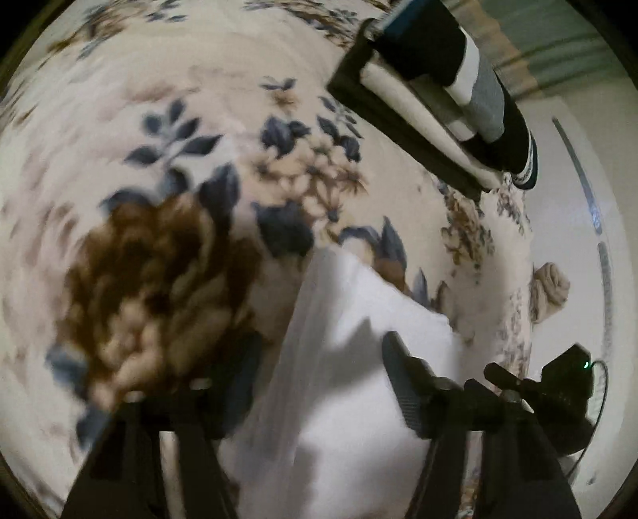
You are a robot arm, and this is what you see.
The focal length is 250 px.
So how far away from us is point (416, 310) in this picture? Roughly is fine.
around 0.21 metres

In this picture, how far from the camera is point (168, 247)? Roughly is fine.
around 0.12 metres

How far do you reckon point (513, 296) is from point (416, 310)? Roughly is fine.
around 0.40 metres

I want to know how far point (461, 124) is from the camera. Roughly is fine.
around 0.20 metres

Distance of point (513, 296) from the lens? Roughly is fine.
around 0.42 metres

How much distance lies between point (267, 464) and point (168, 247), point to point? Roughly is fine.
around 0.15 metres

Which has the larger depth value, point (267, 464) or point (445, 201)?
point (445, 201)

